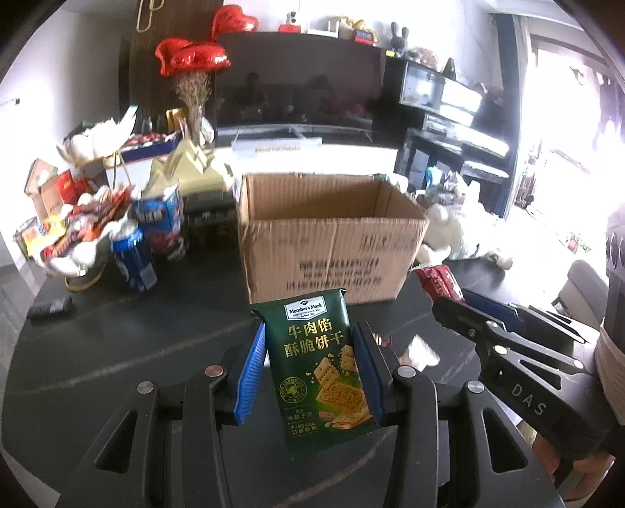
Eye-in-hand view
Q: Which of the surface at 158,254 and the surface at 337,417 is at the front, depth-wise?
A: the surface at 337,417
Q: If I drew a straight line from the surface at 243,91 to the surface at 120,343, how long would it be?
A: 158.6 cm
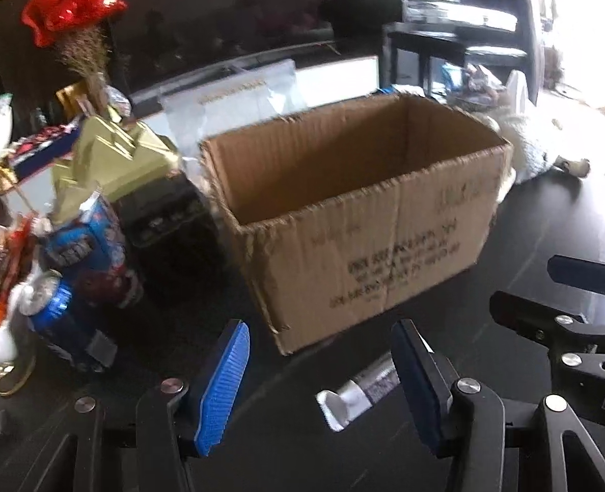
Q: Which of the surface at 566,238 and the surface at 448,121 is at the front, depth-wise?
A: the surface at 448,121
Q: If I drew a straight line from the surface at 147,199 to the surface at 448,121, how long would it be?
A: 34.9 cm
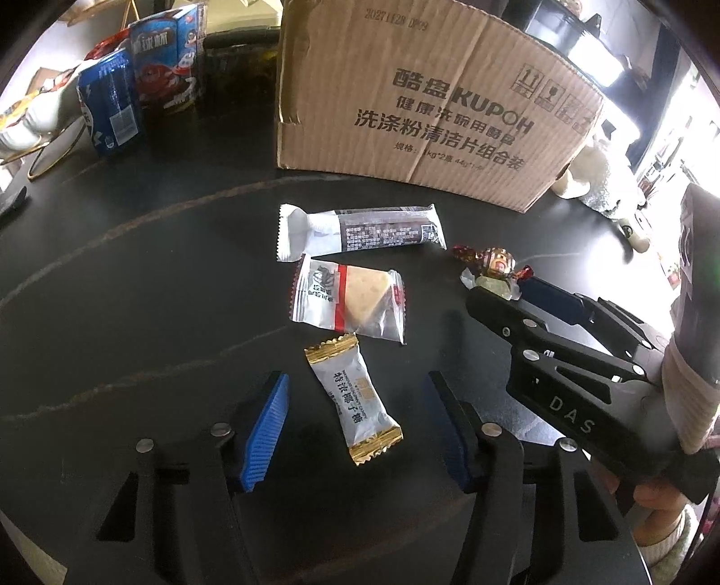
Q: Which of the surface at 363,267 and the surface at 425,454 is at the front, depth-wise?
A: the surface at 425,454
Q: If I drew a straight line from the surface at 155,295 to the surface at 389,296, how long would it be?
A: 13.4 cm
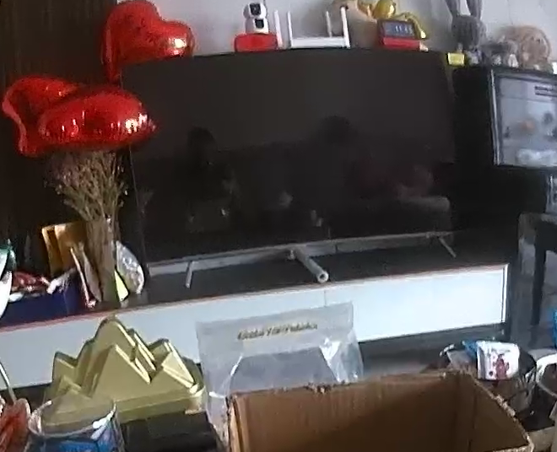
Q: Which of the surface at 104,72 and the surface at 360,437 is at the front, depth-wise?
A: the surface at 360,437
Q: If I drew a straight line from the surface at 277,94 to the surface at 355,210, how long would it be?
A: 50.1 cm
